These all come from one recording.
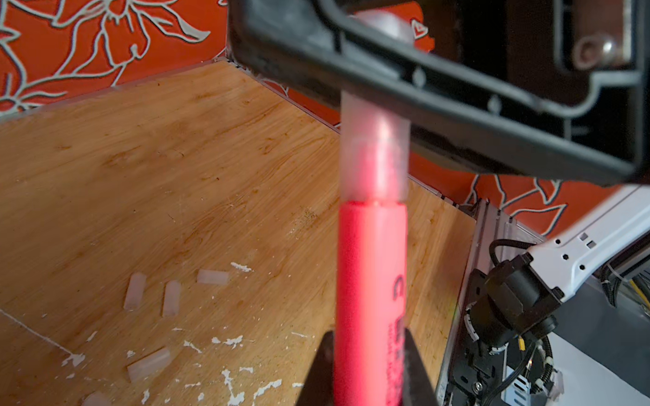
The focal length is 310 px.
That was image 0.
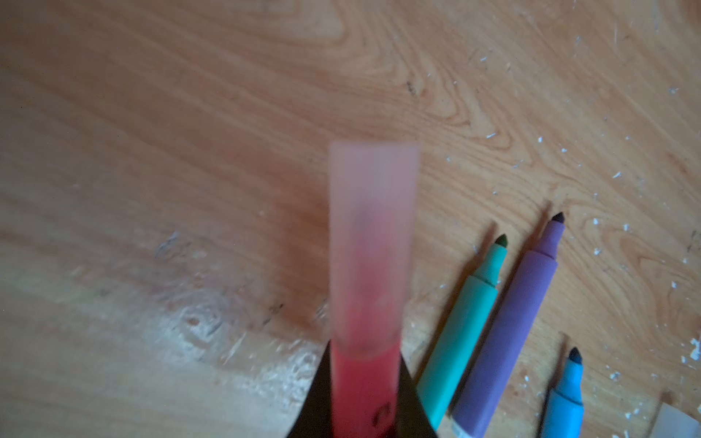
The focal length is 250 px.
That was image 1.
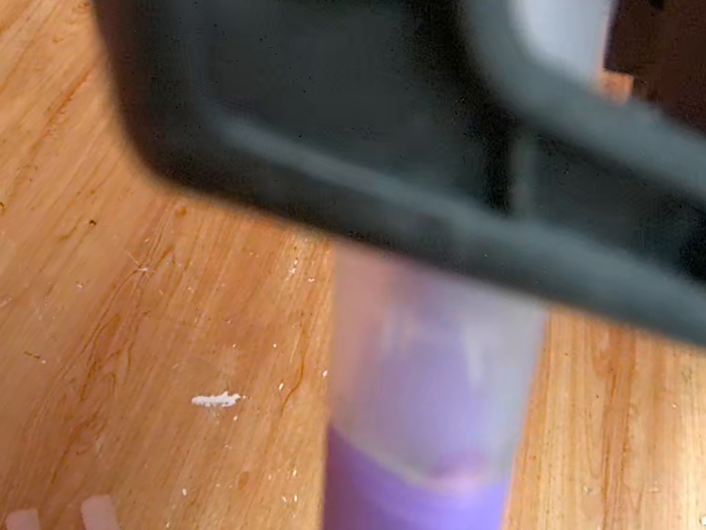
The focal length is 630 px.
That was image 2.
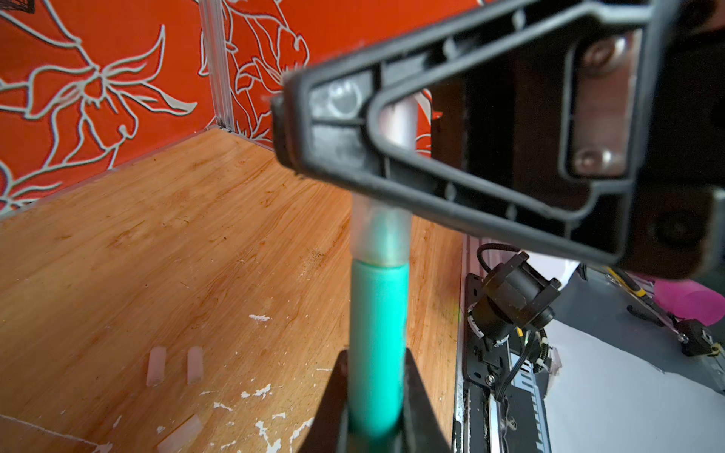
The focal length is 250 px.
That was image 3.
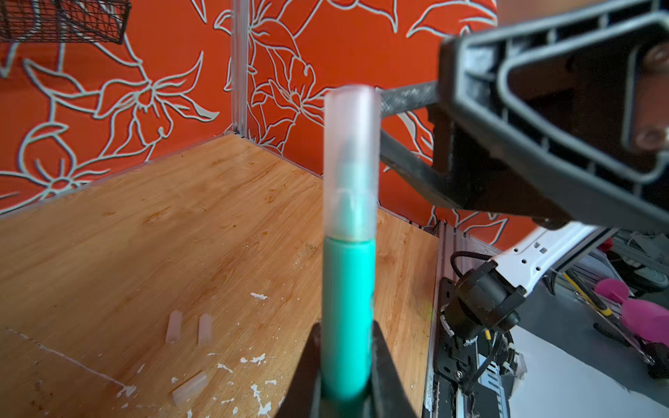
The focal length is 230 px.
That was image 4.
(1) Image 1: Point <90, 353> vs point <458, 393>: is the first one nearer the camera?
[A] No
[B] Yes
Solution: [B]
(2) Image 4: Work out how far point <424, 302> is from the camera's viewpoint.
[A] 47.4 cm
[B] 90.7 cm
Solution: [A]
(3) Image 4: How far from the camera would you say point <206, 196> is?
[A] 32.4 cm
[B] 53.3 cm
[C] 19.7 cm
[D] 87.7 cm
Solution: [B]
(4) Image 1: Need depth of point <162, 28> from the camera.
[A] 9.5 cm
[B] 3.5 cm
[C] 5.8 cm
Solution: [A]
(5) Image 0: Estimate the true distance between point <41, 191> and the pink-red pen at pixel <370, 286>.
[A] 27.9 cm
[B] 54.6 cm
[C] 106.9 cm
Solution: [B]
